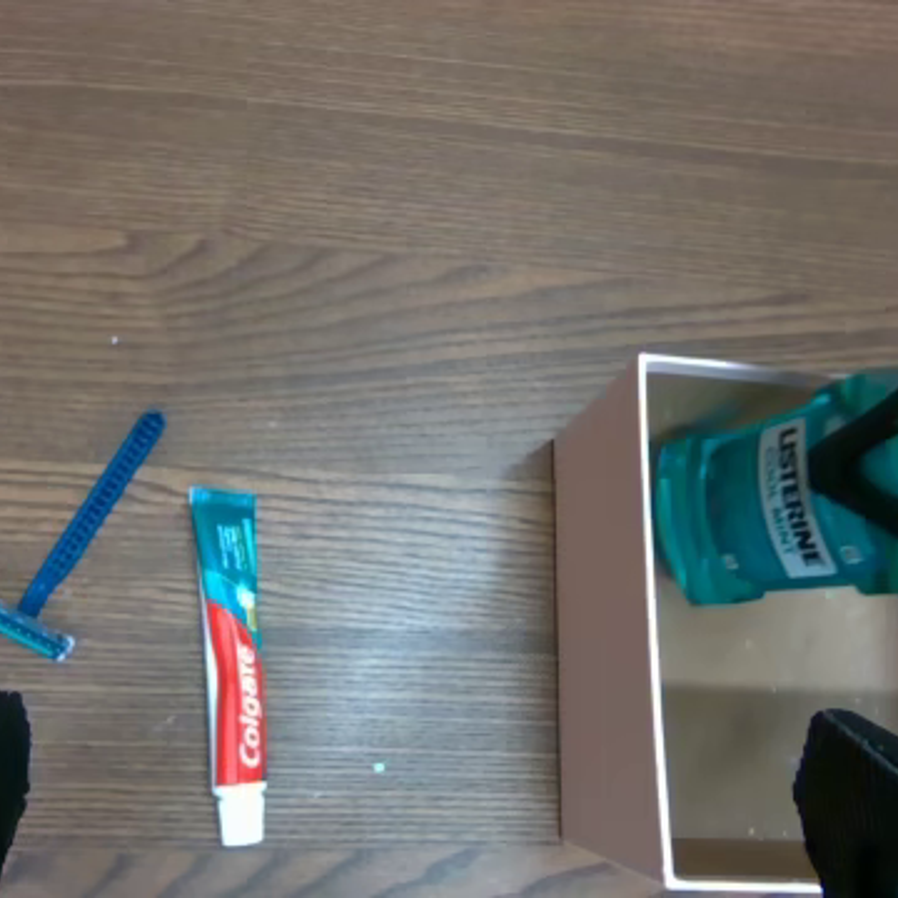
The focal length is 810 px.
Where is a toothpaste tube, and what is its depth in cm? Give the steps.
Pixel: (220, 510)
Edges: (221, 491), (241, 844)
Size in the image = √((241 - 221)² + (844 - 491)²) = 354 px
Actual size ≈ 14.4 cm
Depth = focal length · actual size / size in the image = 810 · 14.4 / 354 = 32.9 cm
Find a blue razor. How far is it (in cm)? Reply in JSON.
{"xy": [16, 622], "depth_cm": 33.4}
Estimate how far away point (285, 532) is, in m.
0.370
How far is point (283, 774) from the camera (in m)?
0.338
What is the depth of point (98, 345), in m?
0.384
